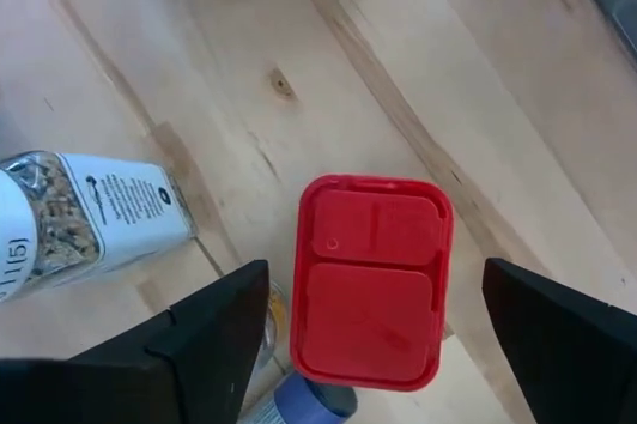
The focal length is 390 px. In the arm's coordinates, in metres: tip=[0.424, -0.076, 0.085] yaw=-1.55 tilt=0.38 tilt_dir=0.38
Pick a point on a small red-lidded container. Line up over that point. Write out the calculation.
Small red-lidded container: at (374, 285)
Spot straight below the gripper: (388, 275)
Error right in the image ≈ -0.004 m
Error up in the image ≈ -0.003 m
Image right, in the arm's axes = (cos(yaw), sin(yaw)) = (cos(-1.55), sin(-1.55)) = (0.021, -1.000)
Image up, in the arm's axes = (-sin(yaw), cos(yaw)) = (1.000, 0.021)
Move = error right × image right + error up × image up = -0.004 × (0.021, -1.000) + (-0.003) × (1.000, 0.021) = (-0.003, 0.004) m
Goal = tip + move = (0.424, -0.076) + (-0.003, 0.004) = (0.421, -0.072) m
Length of the move = √((-0.003)² + 0.004²) = 0.005 m
Lined up to begin with (within 0.02 m)? 0.005 < 0.02, so yes
